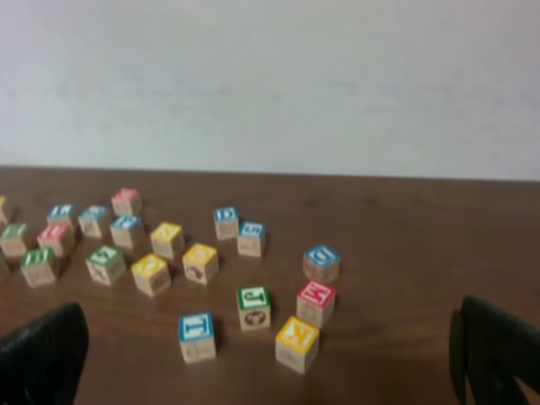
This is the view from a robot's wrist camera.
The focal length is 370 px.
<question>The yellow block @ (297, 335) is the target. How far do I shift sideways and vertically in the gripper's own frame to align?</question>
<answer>Right by 2.7 cm / down by 17.3 cm</answer>
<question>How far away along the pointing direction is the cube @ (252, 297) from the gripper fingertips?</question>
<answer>21.8 cm</answer>
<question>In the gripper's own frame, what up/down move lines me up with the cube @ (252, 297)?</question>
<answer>Down by 16.7 cm</answer>
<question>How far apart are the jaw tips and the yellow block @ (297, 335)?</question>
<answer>24.6 cm</answer>
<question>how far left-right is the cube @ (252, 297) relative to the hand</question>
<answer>Left by 1.4 cm</answer>
